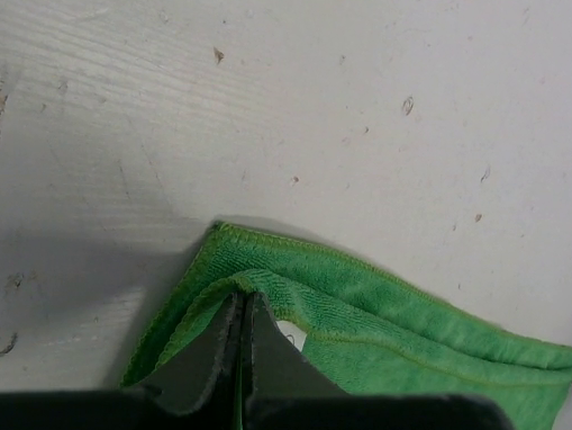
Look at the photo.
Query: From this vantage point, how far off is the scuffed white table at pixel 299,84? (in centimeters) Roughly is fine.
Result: The depth is 16 centimeters.
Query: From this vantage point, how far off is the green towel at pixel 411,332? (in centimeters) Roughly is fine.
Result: The depth is 26 centimeters.
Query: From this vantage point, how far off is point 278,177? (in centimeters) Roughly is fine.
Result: The depth is 17 centimeters.
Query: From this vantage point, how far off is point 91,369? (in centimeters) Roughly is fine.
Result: The depth is 15 centimeters.
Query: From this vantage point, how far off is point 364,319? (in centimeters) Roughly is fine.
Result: The depth is 22 centimeters.
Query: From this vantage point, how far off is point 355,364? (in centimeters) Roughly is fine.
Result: The depth is 23 centimeters.
